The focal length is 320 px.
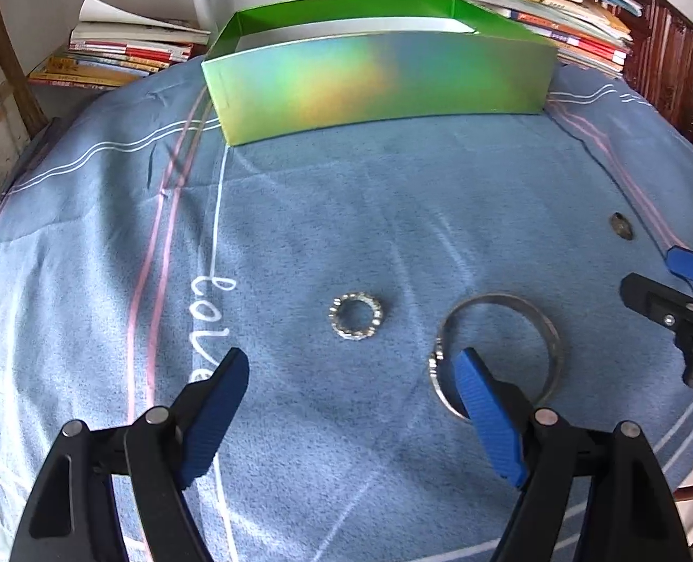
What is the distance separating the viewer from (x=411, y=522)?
0.09m

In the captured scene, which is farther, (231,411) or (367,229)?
(367,229)

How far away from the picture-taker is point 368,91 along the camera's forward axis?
0.20 m

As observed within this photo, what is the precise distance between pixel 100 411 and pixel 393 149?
23.6 centimetres

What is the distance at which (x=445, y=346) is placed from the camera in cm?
13.2

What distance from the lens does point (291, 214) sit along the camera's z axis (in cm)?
17.6

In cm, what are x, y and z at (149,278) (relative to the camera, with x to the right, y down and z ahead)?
(-11.1, 0.0, 15.8)

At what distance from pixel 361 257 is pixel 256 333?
0.06 metres

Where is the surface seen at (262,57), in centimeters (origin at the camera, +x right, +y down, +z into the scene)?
(-5.3, -13.8, 16.1)

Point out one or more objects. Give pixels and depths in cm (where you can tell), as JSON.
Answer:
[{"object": "open green iridescent box", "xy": [376, 75], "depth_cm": 18.7}, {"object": "small beaded silver ring", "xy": [356, 321]}, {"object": "large silver bangle", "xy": [498, 352]}]

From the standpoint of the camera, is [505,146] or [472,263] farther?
[505,146]

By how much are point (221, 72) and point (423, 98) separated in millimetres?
145

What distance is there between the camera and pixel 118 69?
0.31 m

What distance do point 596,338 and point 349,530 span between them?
142 millimetres

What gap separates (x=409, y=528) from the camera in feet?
0.30

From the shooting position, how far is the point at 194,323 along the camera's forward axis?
14.4cm

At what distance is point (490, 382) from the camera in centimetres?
8.9

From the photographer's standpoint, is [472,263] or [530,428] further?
[472,263]
